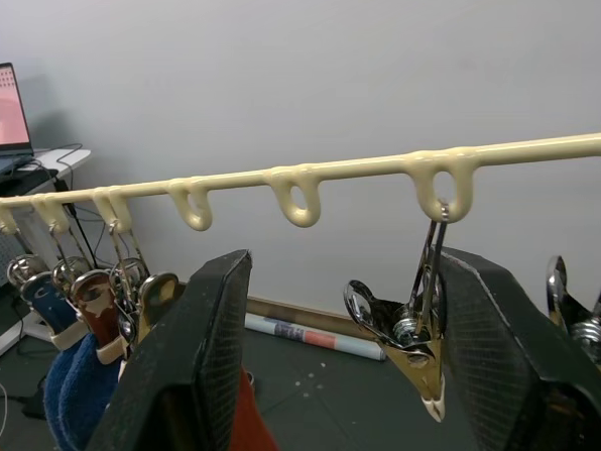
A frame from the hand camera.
- which farther point (x=332, y=323) vs the metal clip at (x=419, y=330): Point (x=332, y=323).
- distant one of point (x=63, y=404), point (x=482, y=435): Point (x=63, y=404).
- line length the metal clip at (x=419, y=330) to point (x=317, y=397): 100 cm.
